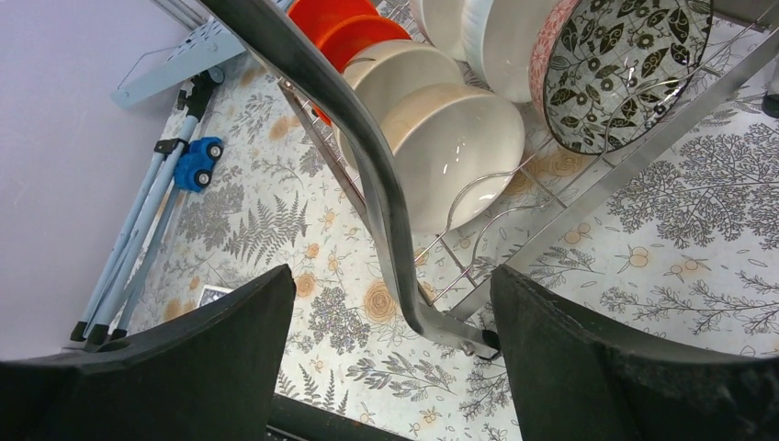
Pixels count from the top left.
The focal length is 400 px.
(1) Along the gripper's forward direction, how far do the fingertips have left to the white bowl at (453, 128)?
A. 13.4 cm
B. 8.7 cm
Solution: A
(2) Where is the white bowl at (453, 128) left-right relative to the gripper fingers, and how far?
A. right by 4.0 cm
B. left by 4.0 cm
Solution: A
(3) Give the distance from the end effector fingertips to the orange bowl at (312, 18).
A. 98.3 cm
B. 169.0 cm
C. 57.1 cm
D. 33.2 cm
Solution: D
